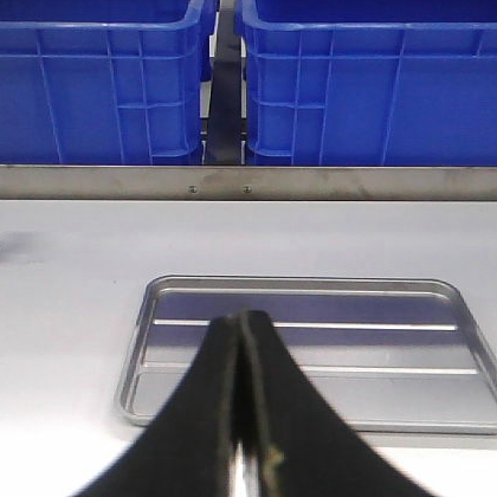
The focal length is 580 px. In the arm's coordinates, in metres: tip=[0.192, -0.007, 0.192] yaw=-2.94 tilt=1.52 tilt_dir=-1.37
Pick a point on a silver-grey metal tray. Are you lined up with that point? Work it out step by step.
Silver-grey metal tray: at (322, 350)
Where the gripper would land if lowered vertically: below the picture
Error right in the picture ≈ 0.059 m
Error up in the picture ≈ 0.225 m
Picture right, in the arm's axes = (cos(yaw), sin(yaw)) = (cos(-2.94), sin(-2.94)) = (-0.980, -0.200)
Picture up, in the arm's axes = (-sin(yaw), cos(yaw)) = (0.200, -0.980)
Move = error right · picture right + error up · picture up = 0.059 · (-0.980, -0.200) + 0.225 · (0.200, -0.980) = (-0.013, -0.232) m
New position = tip + move = (0.192, -0.007) + (-0.013, -0.232) = (0.179, -0.239) m
Length of the move = √((-0.013)² + (-0.232)²) = 0.232 m
Lined up (within 0.02 m)? 0.232 ≥ 0.02, so no
